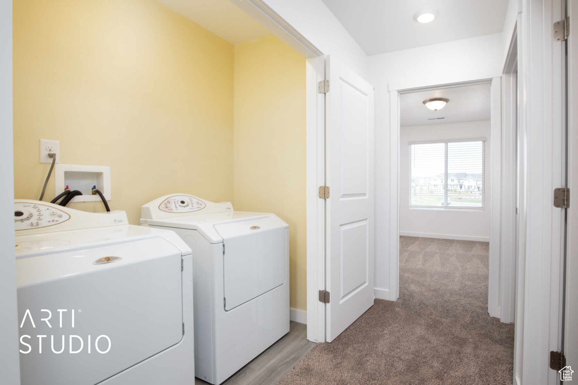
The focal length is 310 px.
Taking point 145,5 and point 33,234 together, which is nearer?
point 33,234

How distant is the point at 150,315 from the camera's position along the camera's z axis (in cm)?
124

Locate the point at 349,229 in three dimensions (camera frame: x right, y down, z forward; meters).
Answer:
(0.45, 0.27, 2.31)

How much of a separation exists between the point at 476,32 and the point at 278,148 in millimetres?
1795

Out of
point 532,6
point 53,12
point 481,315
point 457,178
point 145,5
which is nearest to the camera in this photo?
point 532,6

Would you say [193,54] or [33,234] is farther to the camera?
[193,54]

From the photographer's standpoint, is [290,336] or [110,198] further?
[290,336]

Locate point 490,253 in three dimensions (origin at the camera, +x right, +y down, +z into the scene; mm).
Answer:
(1643, 502, 2551)

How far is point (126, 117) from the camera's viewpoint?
194 cm

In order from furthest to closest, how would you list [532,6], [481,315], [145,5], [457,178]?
[457,178] → [481,315] → [145,5] → [532,6]

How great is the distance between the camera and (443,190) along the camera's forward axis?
250 inches

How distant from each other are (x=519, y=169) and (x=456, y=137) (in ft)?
17.1

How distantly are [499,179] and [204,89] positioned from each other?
2418 mm

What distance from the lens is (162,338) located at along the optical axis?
1286 mm

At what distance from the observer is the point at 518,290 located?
150 cm

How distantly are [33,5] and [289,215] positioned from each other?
1945mm

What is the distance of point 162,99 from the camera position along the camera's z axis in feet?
7.07

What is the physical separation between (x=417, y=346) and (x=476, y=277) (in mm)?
2082

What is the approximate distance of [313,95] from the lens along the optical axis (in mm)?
2086

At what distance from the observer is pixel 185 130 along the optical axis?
2.33 m

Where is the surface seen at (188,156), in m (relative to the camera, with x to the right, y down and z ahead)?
(-0.76, -0.27, 2.37)

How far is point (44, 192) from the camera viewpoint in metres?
1.56

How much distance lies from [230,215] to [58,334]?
131cm
